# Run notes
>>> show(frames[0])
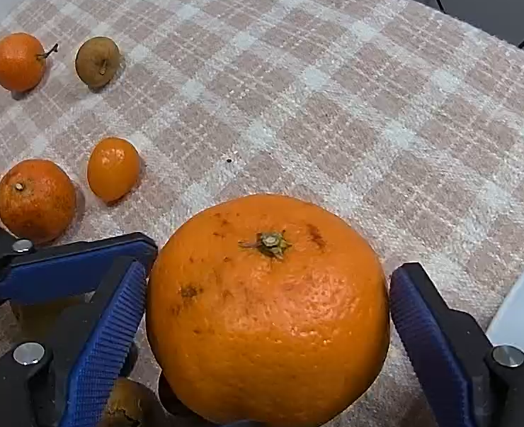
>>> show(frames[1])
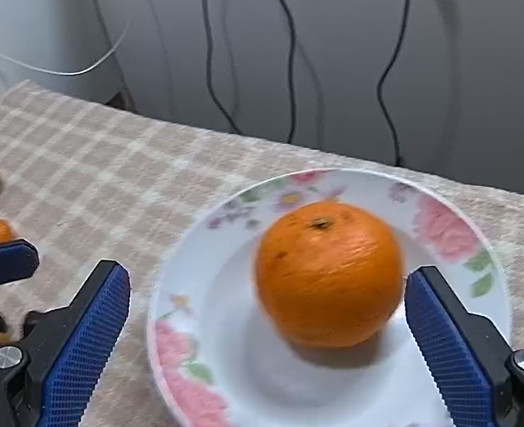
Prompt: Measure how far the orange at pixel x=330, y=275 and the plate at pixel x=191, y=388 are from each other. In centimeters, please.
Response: around 8.3 cm

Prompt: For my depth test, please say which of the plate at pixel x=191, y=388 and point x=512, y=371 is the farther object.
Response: the plate at pixel x=191, y=388

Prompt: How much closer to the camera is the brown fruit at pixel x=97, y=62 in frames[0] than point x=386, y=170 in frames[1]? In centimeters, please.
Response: 9.1 cm

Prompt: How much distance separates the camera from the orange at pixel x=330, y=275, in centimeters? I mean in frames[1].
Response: around 18.0 cm

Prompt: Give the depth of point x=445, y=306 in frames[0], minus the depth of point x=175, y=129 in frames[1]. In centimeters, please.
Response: -26.7 cm

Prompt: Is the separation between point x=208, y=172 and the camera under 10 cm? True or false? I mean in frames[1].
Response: false

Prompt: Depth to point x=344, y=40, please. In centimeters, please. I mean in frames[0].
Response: around 19.7 cm

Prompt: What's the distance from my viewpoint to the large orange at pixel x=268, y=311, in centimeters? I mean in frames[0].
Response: around 10.0 cm

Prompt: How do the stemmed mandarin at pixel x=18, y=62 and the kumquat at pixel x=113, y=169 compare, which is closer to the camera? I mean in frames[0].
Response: the kumquat

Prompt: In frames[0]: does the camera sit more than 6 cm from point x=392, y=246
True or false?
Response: true

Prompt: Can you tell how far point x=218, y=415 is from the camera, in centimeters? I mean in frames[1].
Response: around 18.0 cm

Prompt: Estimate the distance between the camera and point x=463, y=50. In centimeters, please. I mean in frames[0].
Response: around 18.4 cm

